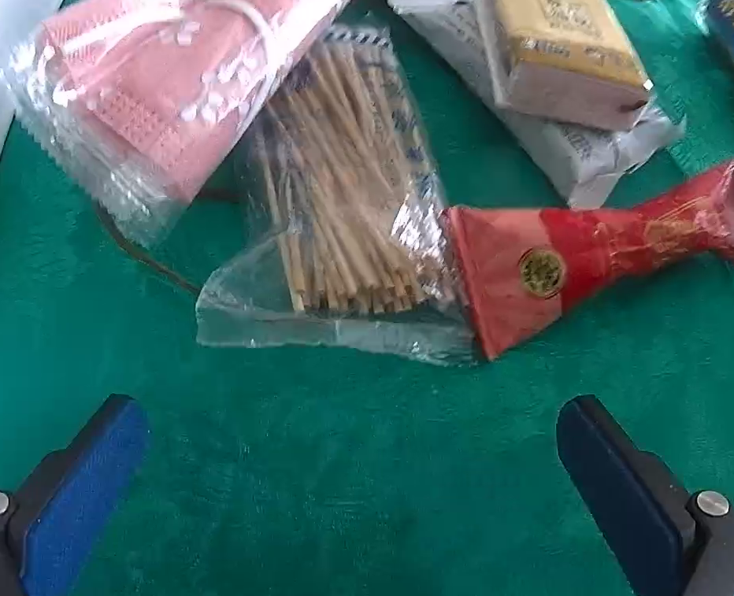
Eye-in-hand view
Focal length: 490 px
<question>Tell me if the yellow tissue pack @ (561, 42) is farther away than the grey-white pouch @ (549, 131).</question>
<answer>No.</answer>
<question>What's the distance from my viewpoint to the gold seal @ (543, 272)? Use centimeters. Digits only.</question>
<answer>13.1</answer>
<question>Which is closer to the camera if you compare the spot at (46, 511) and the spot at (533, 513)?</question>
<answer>spot at (46, 511)</answer>
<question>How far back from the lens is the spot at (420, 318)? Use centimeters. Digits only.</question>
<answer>13.2</answer>
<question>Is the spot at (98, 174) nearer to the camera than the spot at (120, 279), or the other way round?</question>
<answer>spot at (98, 174)</answer>
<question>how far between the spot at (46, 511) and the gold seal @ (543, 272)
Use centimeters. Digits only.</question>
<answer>13.1</answer>
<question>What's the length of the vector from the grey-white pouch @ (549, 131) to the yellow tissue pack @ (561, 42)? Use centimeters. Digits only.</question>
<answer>3.5</answer>
